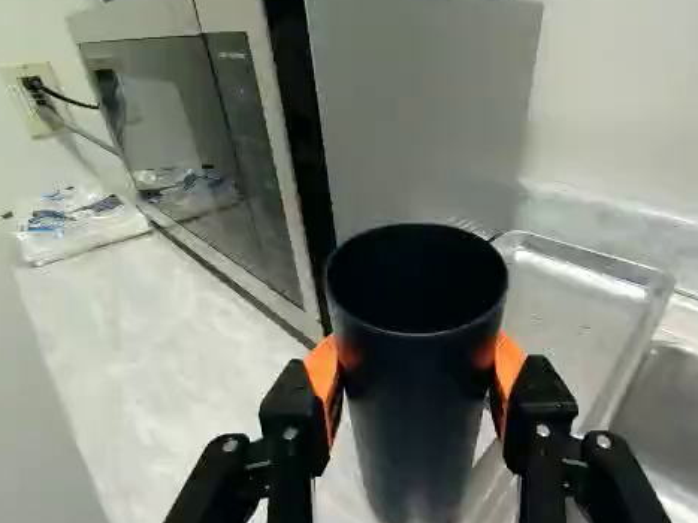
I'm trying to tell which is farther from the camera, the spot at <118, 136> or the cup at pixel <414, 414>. spot at <118, 136>
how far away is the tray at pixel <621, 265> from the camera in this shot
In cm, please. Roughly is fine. 44
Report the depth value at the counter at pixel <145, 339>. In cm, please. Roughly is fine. 46
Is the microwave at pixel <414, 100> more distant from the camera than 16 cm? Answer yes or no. Yes
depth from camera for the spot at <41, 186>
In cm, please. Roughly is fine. 73
